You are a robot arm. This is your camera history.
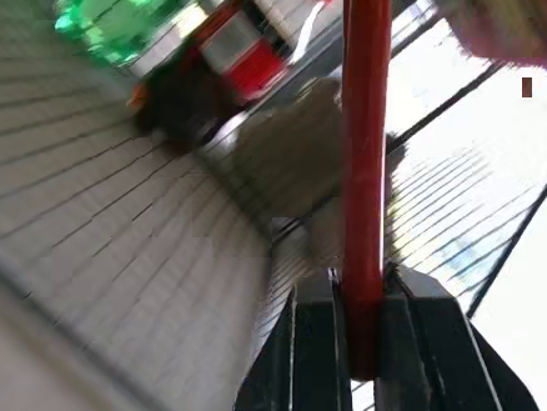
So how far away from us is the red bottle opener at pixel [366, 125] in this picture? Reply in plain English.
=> Its depth is about 8.7 centimetres.
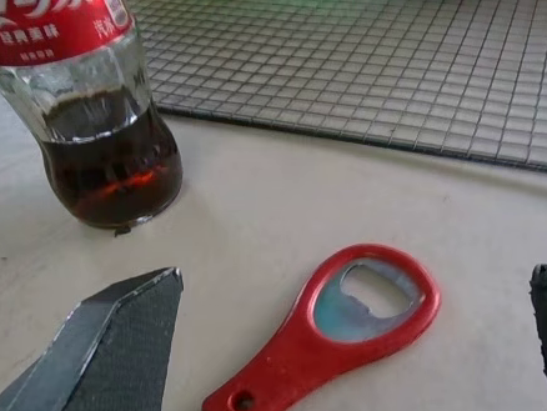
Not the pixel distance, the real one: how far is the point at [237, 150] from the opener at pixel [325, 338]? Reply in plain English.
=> It comes to 12.4 centimetres.
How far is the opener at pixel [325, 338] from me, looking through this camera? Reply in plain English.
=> It's roughly 16.4 centimetres from the lens.
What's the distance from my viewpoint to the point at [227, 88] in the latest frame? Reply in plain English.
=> Roughly 30.4 centimetres from the viewpoint.
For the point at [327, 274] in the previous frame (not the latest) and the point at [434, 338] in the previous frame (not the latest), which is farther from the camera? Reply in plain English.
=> It's the point at [327, 274] in the previous frame (not the latest).
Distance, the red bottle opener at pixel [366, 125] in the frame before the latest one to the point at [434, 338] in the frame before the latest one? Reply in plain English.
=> Around 3.8 centimetres, point to point.
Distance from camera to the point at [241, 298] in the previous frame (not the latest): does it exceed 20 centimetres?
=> Yes.
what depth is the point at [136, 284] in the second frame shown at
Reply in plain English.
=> It's roughly 8.8 centimetres from the lens.
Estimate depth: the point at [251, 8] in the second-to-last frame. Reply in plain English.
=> The point at [251, 8] in the second-to-last frame sits about 31.4 centimetres away.
